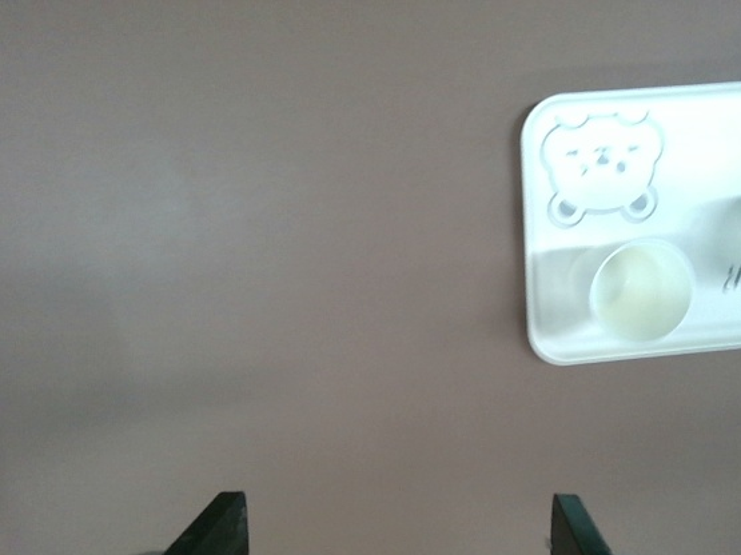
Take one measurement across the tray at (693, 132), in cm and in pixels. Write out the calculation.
Physical size ≈ 22.6 cm
Edges: (682, 86), (701, 351)
Apparent size = √((701 - 682)² + (351 - 86)²) = 266 px
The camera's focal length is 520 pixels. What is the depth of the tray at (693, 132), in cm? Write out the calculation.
Depth = focal length · physical size / apparent size = 520 · 22.6 / 266 = 44.2 cm
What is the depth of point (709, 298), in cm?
45.8
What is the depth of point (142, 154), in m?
0.41
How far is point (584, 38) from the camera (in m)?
0.41
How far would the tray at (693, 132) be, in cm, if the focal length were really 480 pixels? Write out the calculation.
Depth = focal length · physical size / apparent size = 480 · 22.6 / 266 = 40.8 cm
